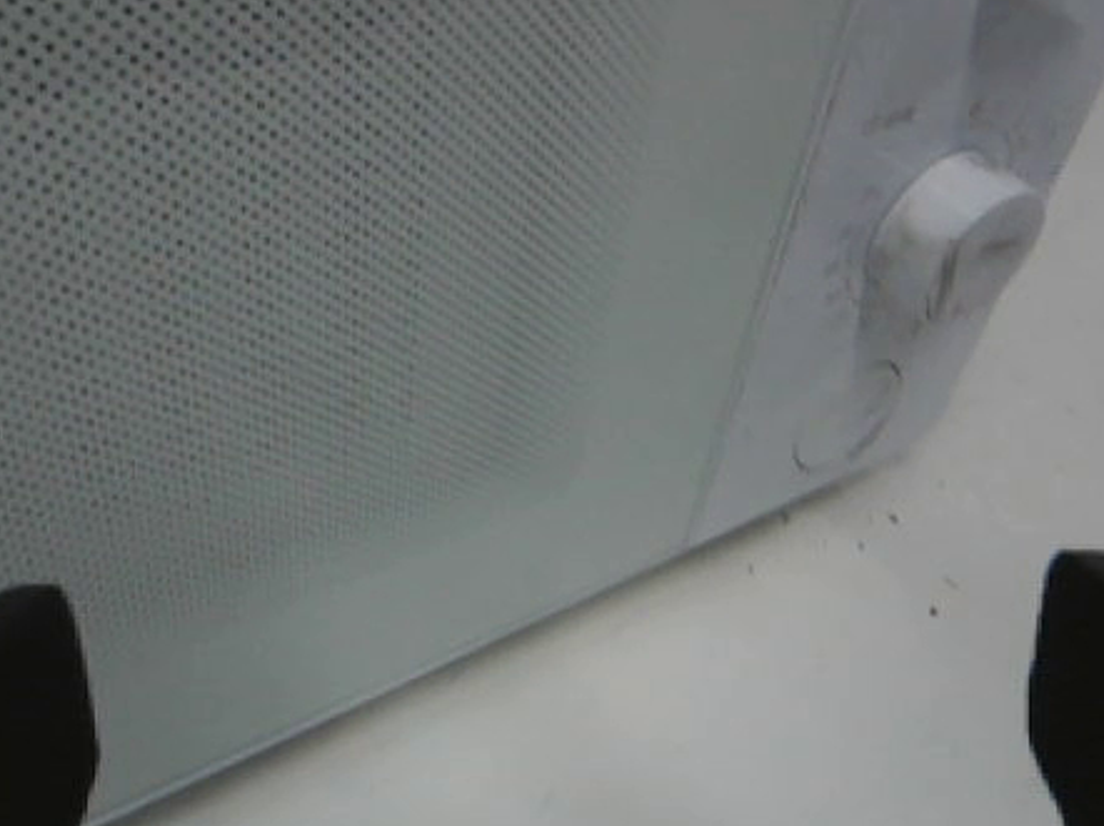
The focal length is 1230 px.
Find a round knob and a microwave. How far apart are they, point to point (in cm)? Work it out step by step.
Round knob: pixel (960, 233), depth ≈ 25.8 cm
Microwave: pixel (315, 265), depth ≈ 18.7 cm
Difference across the image ≈ 12.1 cm
Depth difference = 25.8 - 18.7 = 7.1 cm
Distance = sqrt(difference across the image^2 + depth difference^2) = sqrt(12.1^2 + 7.1^2) = 14.0 cm
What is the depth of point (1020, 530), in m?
0.36
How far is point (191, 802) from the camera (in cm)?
26.7
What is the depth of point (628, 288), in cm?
23.3
